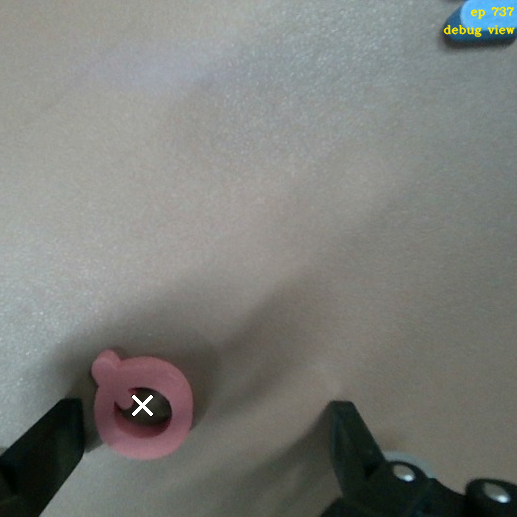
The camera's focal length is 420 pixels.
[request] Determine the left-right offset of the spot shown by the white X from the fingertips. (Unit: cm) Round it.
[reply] Left 2 centimetres
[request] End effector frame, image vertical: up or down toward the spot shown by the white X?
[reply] Up
